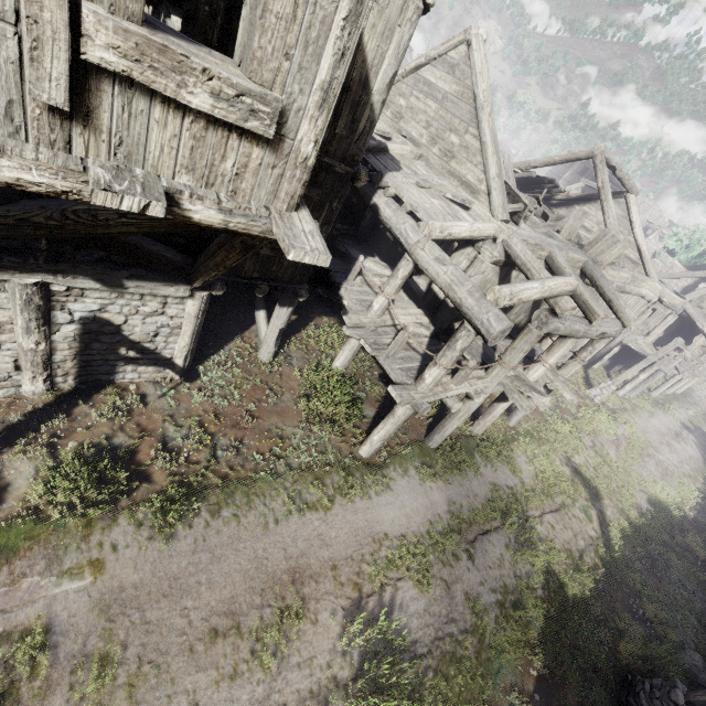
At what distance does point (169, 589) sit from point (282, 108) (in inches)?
268

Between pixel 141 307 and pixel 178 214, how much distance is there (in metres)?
3.93

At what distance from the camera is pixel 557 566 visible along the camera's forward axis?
31.5 feet

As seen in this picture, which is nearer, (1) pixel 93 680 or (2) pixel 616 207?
(1) pixel 93 680

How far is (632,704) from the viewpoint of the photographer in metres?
7.89

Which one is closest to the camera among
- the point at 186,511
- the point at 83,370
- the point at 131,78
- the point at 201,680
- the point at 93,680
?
the point at 131,78

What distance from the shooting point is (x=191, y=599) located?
564 cm

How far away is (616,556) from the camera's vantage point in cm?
1107

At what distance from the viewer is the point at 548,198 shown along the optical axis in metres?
21.0

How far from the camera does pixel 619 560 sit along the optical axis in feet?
36.2

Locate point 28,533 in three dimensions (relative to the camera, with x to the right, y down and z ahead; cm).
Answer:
(-498, 276, 541)

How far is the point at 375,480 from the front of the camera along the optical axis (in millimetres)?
8680

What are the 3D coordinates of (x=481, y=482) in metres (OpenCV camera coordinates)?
(3.76, 3.79, 10.33)

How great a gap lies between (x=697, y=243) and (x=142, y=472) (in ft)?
186

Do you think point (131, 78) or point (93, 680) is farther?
point (93, 680)

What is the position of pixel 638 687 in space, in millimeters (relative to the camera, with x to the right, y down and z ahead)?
(6481, 7610, 8023)

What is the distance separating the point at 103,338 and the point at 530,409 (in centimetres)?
979

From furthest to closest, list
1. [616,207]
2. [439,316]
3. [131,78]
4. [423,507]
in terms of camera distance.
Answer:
[616,207] → [439,316] → [423,507] → [131,78]

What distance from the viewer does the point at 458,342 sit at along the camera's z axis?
7.21 metres

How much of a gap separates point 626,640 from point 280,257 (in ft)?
42.2

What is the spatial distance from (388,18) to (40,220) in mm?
5171

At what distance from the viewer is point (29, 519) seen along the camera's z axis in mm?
5590

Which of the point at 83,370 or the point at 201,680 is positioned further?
the point at 83,370
